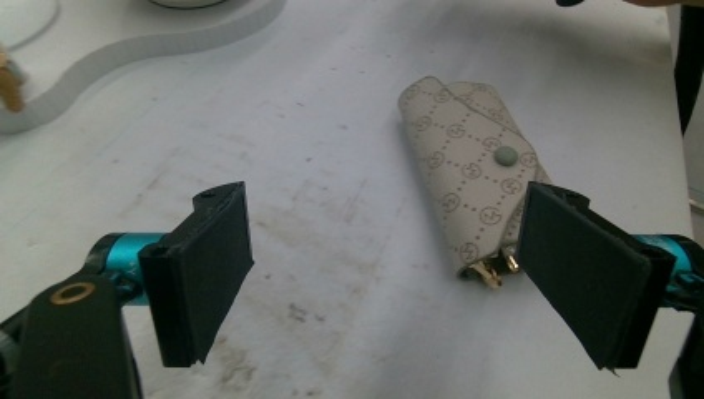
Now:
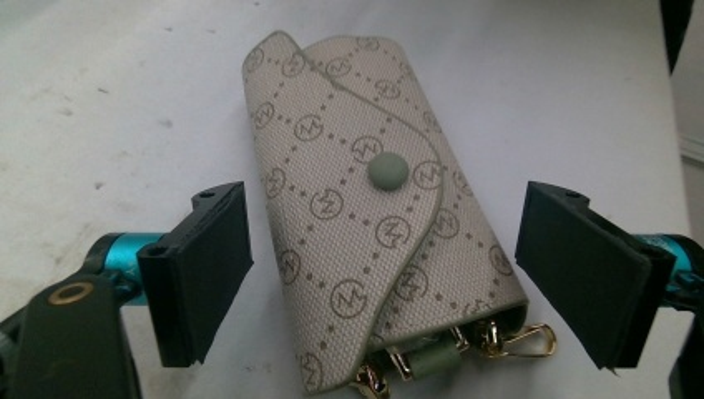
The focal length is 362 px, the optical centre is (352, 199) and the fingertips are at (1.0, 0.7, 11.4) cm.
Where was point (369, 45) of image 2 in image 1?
[480, 88]
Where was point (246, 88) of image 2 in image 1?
[405, 108]
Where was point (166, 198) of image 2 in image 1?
[352, 170]
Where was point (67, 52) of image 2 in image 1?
[274, 79]
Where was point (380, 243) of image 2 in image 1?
[505, 191]
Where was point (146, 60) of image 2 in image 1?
[324, 87]
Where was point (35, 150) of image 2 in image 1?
[267, 136]
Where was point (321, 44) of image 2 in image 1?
[451, 85]
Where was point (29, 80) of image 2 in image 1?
[254, 95]
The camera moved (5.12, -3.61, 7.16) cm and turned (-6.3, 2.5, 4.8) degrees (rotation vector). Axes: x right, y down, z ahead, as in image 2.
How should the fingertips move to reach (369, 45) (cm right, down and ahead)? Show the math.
Same point in image 1: (480, 88)
Lens distortion: small
With the camera's turn undone = (480, 88) rotated by (6.3, -2.5, -4.8) degrees = (456, 35)
Disparity in x = 456 − 369 = 87 px
Pixels from centre = 456 − 352 = 104 px
Depth = (focal length × move right − pixels from centre × move ahead) / disparity = (362 × 5.12 − 104 × 7.16) / 87 = (1853.44 − 744.64) / 87 = 1108.8 / 87 = 12.7 cm
Right of the camera = (x − centre x) × depth / focal length = (369 − 352) × 12.7 / 362 = 0.6 cm
Down from the camera = (y − centre y) × depth / focal length = (45 − 199) × 12.7 / 362 = -5.4 cm
From the fingertips = (right, down, depth) − fingertips = (0.6, -5.4, 12.7) − (1.0, 0.7, 11.4) = (-0.4, -6.1, 1.3) cm
Between the fingers? no
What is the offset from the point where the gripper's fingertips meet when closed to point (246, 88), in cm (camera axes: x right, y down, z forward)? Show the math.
Same point in image 1: (405, 108)
Lens distortion: small
With the camera's turn undone = (405, 108) rotated by (6.3, -2.5, -4.8) degrees = (381, 61)
Disparity in x = 381 − 246 = 135 px
Pixels from centre = 381 − 352 = 29 px
Depth = (focal length × move right − pixels from centre × move ahead) / disparity = (362 × 5.12 − 29 × 7.16) / 135 = (1853.44 − 207.64) / 135 = 1645.8 / 135 = 12.2 cm
Right of the camera = (x − centre x) × depth / focal length = (246 − 352) × 12.2 / 362 = -3.6 cm
Down from the camera = (y − centre y) × depth / focal length = (88 − 199) × 12.2 / 362 = -3.7 cm
From the fingertips = (right, down, depth) − fingertips = (-3.6, -3.7, 12.2) − (1.0, 0.7, 11.4) = (-4.6, -4.4, 0.8) cm
Between the fingers? no
